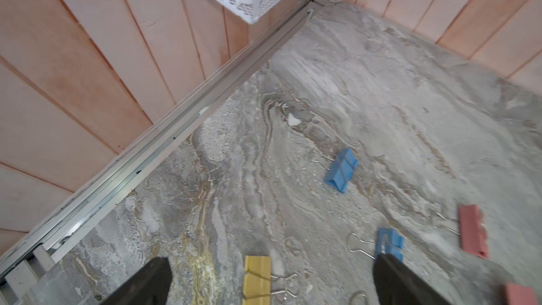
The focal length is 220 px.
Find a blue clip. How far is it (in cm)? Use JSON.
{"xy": [345, 163], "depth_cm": 27.6}
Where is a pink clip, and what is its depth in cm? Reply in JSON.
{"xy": [474, 246], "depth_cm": 24.4}
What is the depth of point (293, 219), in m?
0.257
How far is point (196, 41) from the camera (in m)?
0.338
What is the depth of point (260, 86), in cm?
34.3
